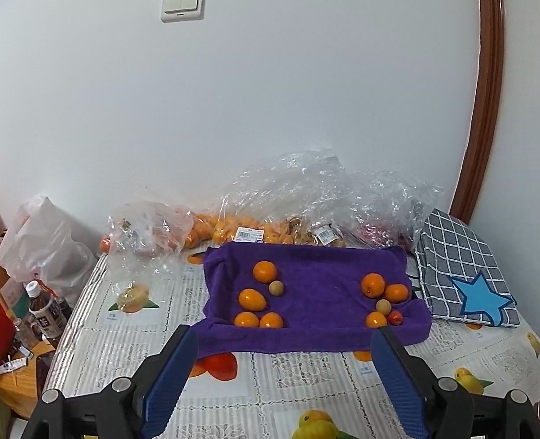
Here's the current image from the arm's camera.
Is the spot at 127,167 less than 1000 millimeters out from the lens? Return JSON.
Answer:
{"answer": true}
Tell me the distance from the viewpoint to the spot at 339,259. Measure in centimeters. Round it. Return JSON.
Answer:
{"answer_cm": 51}
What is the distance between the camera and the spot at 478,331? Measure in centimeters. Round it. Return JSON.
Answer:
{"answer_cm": 36}
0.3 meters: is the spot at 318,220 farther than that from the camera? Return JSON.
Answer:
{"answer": true}
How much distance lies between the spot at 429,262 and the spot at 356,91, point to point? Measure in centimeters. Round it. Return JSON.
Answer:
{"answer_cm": 41}
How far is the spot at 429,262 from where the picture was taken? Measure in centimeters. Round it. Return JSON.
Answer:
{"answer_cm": 48}
